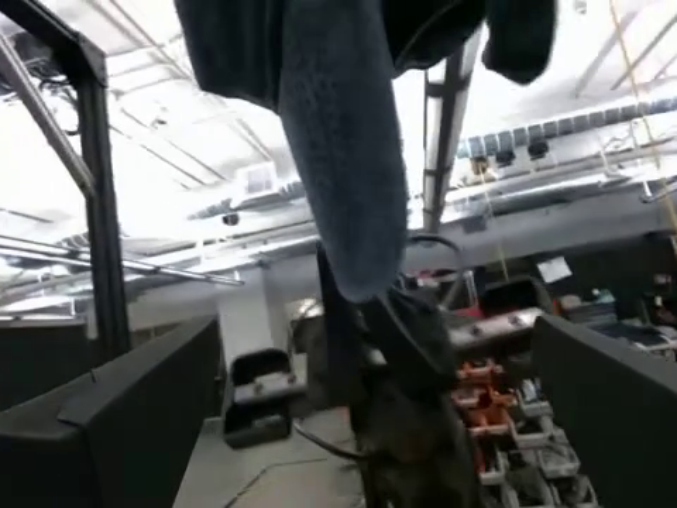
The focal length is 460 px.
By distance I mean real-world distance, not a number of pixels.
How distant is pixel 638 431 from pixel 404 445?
18.8 centimetres

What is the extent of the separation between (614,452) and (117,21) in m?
2.86

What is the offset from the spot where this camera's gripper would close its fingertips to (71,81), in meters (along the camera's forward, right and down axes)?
(0.569, -0.418, -0.284)

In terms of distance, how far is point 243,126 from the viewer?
11.419ft

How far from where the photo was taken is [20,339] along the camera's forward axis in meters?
2.53

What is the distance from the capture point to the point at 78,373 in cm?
290.0

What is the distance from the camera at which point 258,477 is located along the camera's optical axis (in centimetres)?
437.4

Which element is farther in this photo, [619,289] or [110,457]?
[619,289]

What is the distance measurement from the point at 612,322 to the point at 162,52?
4746 millimetres

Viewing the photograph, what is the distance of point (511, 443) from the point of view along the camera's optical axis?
2098mm

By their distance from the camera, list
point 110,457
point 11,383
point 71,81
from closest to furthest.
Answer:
point 110,457 → point 71,81 → point 11,383

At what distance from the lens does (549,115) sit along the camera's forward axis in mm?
4097

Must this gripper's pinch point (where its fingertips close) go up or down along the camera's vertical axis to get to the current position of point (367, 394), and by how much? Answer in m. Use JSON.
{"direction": "down", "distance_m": 0.053}

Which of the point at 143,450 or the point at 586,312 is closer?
the point at 143,450

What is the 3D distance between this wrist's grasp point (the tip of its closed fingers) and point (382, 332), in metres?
0.11

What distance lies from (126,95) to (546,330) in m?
3.35

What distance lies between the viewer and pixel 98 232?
0.65 meters

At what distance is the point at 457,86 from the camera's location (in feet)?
6.55

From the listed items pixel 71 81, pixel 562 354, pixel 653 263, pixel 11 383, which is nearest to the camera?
pixel 562 354

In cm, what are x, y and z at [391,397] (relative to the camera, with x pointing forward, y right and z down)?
(23.8, 2.8, 7.5)

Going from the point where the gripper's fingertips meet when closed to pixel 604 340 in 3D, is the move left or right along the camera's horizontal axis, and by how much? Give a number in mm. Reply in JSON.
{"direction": "right", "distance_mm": 42}

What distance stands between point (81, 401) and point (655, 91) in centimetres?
501.1

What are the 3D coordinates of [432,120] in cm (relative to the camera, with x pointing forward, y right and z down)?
(236.7, 48.7, -69.4)

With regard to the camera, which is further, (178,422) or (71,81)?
(71,81)

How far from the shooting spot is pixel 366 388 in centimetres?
23.1

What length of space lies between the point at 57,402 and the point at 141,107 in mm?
3449

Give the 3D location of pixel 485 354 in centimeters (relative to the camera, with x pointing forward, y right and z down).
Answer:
(24.3, 7.9, 5.4)
